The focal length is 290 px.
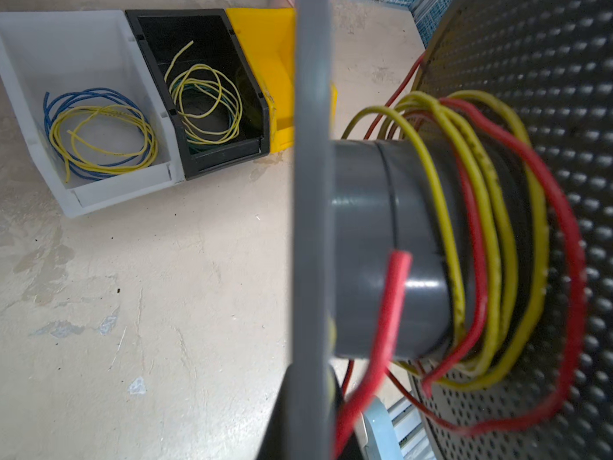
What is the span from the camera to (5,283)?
0.299 m

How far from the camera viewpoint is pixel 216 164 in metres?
0.380

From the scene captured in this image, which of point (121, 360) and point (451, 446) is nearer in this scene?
point (451, 446)

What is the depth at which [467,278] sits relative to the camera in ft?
0.264

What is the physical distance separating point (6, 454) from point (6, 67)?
0.326m

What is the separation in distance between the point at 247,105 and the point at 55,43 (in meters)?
0.209

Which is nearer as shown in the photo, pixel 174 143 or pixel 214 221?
pixel 174 143

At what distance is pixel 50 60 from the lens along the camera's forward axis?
0.321m

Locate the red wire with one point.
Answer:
(575,254)

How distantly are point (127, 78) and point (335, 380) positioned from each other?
425 mm

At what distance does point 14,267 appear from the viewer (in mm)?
304

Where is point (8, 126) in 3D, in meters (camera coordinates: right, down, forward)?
(-0.326, -0.106, 0.324)

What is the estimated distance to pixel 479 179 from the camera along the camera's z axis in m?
0.079

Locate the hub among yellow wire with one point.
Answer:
[416, 215]

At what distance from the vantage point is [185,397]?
344 millimetres

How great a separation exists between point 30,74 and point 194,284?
0.902ft

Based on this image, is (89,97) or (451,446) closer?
(451,446)

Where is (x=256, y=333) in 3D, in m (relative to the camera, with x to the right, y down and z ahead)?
(-0.065, 0.125, 0.390)

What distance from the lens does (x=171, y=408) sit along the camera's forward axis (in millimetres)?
336
